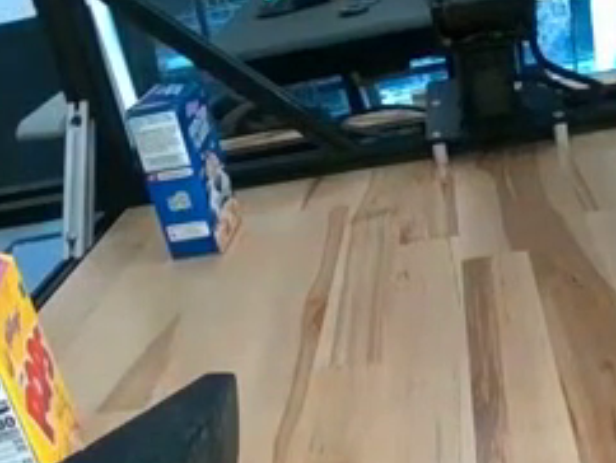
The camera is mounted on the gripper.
1. Give me the depth of the blue cereal box seen at [176, 148].
A: 0.608 m B: 1.182 m C: 4.464 m D: 2.297 m
A
2. Give me a length estimate for the blue cereal box seen at [176, 148].
A: 0.132 m B: 0.029 m C: 0.013 m D: 0.062 m
A
